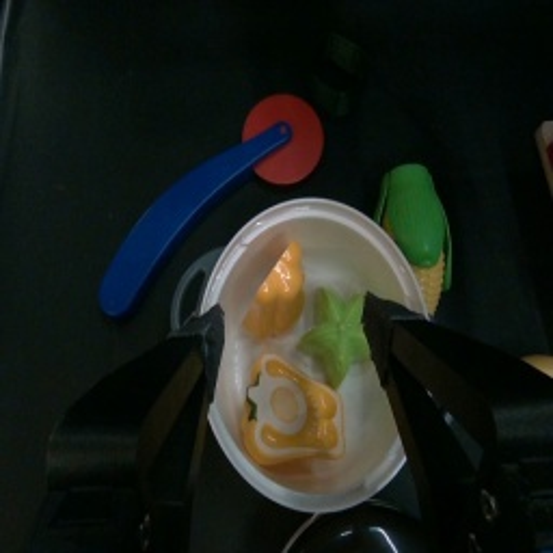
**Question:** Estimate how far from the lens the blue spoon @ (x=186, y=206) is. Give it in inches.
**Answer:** 10.0 inches

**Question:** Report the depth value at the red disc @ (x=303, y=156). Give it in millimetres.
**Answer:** 267 millimetres

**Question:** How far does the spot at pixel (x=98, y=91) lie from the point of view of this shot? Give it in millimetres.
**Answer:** 296 millimetres

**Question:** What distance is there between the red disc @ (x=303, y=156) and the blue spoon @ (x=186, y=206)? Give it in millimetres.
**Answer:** 95 millimetres

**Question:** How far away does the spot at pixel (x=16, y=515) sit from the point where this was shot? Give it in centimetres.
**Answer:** 20.2 centimetres

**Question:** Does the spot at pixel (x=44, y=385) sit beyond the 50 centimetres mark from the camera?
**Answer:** nope

